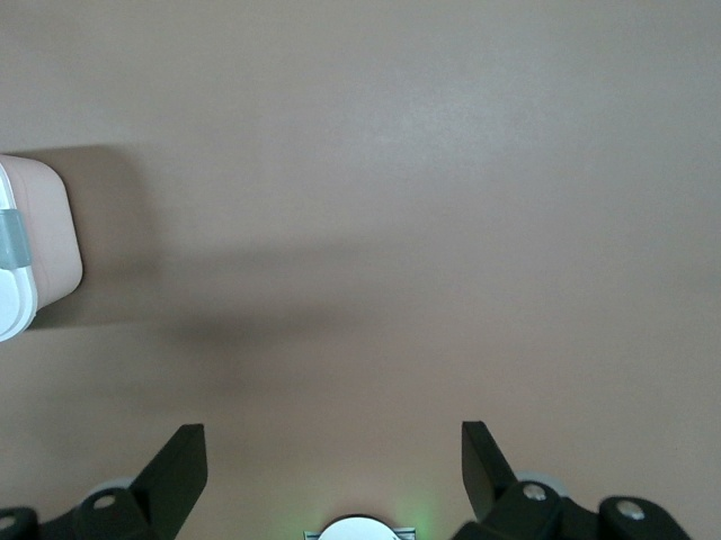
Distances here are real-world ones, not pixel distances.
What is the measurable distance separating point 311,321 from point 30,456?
1.713 ft

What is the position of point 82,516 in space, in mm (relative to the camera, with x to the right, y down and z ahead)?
(-64, 56, 99)

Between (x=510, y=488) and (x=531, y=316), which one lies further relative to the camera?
(x=531, y=316)

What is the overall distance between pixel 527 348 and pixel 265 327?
39.4 centimetres

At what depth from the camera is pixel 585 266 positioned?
24.54 inches

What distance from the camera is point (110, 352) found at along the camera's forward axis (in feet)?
2.186

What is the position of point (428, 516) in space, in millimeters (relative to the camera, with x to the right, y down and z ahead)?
(108, 406, 716)

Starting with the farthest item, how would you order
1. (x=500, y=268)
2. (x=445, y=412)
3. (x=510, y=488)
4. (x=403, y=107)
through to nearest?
(x=445, y=412)
(x=500, y=268)
(x=403, y=107)
(x=510, y=488)

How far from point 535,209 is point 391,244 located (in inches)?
8.16

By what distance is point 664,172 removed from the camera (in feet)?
1.949

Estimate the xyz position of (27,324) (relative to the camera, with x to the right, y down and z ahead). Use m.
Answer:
(-0.397, 0.063, 0.511)

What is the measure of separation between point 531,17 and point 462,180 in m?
0.222

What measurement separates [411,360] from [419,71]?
408mm

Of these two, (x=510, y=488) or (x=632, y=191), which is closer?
(x=510, y=488)

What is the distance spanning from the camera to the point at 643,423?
0.672 meters

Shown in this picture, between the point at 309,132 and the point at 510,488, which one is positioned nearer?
the point at 510,488

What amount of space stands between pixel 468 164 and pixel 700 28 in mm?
335

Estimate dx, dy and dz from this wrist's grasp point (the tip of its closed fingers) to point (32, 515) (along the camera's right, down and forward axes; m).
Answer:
(-0.067, -0.002, -0.062)

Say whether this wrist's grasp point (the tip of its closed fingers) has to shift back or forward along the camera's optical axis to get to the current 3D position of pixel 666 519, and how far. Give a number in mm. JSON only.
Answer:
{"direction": "back", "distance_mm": 70}

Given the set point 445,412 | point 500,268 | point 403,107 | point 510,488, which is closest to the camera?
point 510,488

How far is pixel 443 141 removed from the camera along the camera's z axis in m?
0.592

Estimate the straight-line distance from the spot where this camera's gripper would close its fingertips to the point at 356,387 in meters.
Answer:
0.519

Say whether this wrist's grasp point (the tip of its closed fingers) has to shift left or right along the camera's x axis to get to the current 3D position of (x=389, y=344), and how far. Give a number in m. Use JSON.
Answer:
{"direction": "right", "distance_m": 0.050}

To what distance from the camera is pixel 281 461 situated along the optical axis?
700mm

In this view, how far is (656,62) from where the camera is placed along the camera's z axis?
0.566 m

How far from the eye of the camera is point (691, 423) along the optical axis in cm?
67.0

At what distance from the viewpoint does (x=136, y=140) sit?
59.8 centimetres
